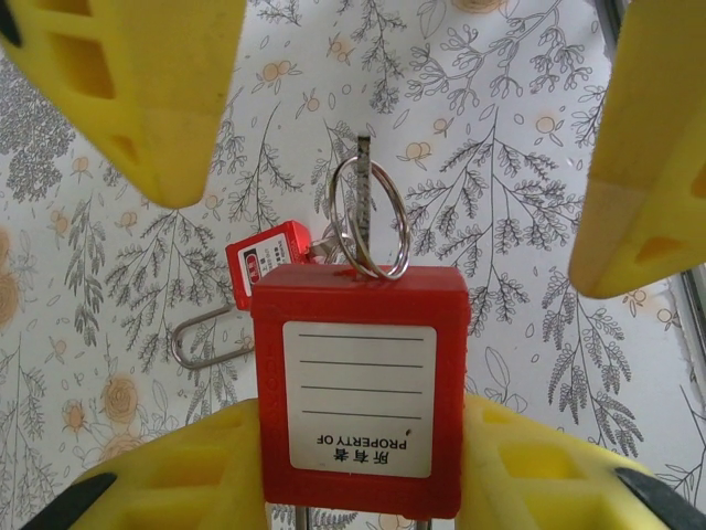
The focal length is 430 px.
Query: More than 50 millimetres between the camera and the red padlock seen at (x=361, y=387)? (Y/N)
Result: Y
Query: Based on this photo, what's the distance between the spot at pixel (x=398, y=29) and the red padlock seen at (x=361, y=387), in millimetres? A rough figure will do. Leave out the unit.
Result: 247
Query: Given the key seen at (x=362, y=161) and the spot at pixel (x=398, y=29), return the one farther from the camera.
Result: spot at pixel (x=398, y=29)
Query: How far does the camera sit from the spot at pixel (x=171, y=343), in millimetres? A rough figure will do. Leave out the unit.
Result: 263
